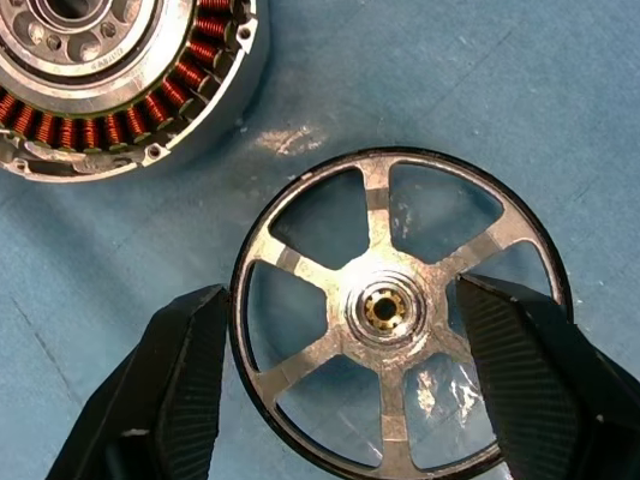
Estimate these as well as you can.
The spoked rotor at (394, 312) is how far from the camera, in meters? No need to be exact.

0.11 m

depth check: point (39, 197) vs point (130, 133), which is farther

point (39, 197)

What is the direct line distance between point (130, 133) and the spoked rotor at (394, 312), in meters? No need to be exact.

0.08 m

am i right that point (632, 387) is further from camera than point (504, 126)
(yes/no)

no

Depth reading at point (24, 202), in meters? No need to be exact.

0.14 m

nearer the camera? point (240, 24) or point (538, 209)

point (240, 24)

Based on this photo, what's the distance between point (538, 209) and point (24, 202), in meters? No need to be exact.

0.15 m

